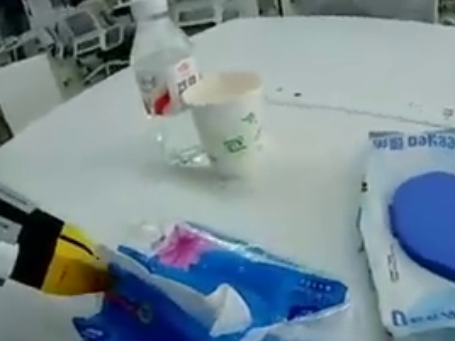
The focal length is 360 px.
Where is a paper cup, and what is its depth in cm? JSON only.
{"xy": [226, 99], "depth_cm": 30.4}
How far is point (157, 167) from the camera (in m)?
0.389
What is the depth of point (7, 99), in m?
1.699
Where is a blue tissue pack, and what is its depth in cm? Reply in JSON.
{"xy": [445, 234], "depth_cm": 22.4}
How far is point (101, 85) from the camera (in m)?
0.732
